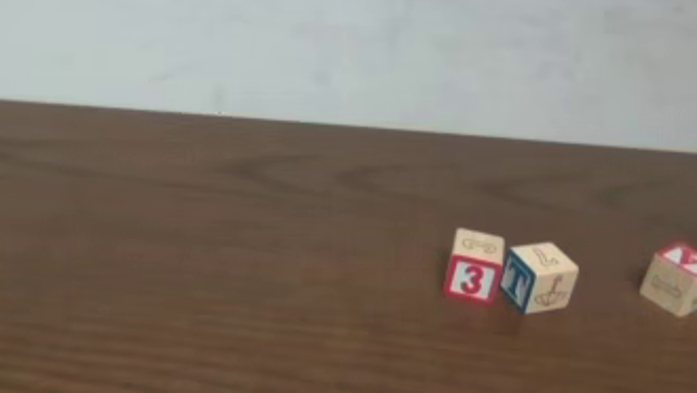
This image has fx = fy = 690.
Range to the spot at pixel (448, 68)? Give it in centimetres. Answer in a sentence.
The distance from the camera to the spot at pixel (448, 68) is 58.5 centimetres.
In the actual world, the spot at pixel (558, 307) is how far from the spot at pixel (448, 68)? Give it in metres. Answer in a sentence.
The vector from the spot at pixel (558, 307) to the spot at pixel (448, 68) has a length of 0.246 metres.
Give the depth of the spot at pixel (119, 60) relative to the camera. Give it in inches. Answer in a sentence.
In camera coordinates, the spot at pixel (119, 60) has a depth of 22.2 inches.
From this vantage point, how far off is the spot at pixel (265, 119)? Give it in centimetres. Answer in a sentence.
Seen from the camera, the spot at pixel (265, 119) lies at a depth of 60.4 centimetres.
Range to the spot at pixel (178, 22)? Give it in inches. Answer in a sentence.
In this image, the depth of the spot at pixel (178, 22) is roughly 21.6 inches.
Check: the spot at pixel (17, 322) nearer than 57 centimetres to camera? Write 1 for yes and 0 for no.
1
